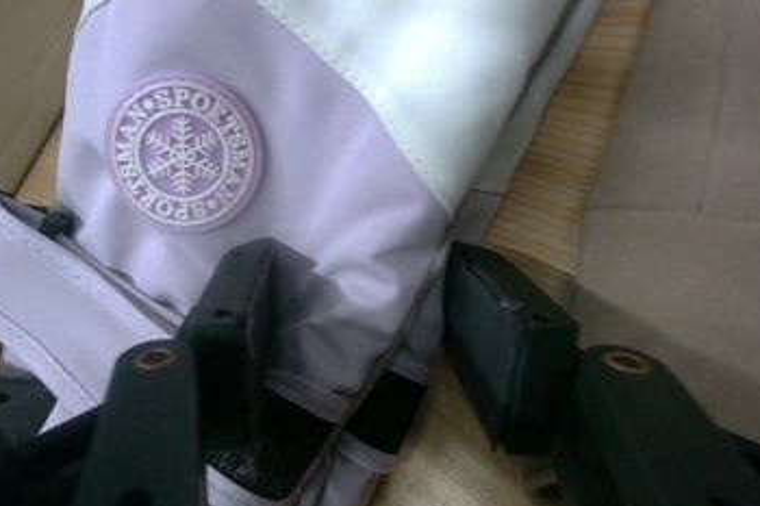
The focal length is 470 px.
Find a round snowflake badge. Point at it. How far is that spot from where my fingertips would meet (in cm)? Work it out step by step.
Where the fingertips would meet: at (351, 287), depth ≈ 11.2 cm
Round snowflake badge: at (185, 142), depth ≈ 9.9 cm
Forward = object depth - fingertip depth = 9.9 - 11.2 = -1.3 cm
Right of the fingertips ≈ -3.6 cm
Down from the fingertips ≈ -3.1 cm
Distance = sqrt(forward^2 + right^2 + down^2) = sqrt((-1.3)^2 + (-3.6)^2 + (-3.1)^2) = 4.9 cm
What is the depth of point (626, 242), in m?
0.095
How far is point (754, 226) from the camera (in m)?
0.085
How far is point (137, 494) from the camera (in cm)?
4.6
